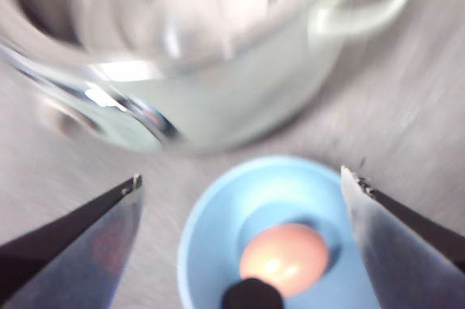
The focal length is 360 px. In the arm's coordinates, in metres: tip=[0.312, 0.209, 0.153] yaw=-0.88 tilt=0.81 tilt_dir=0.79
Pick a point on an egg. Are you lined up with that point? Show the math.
Egg: at (284, 254)
Going straight down, the gripper lands at: (262, 229)
Error right in the image ~ 0.014 m
Error up in the image ~ -0.016 m
Image right, in the arm's axes = (cos(yaw), sin(yaw)) = (cos(-0.88), sin(-0.88)) = (0.637, -0.771)
Image up, in the arm's axes = (-sin(yaw), cos(yaw)) = (0.771, 0.637)
Move = error right * image right + error up * image up = 0.014 * (0.637, -0.771) + (-0.016) * (0.771, 0.637) = (-0.003, -0.021) m
New position = tip + move = (0.312, 0.209) + (-0.003, -0.021) = (0.309, 0.188) m
Length of the move = sqrt((-0.003)**2 + (-0.021)**2) = 0.021 m
Lined up (within 0.02 m)? 0.021 >= 0.02, so no
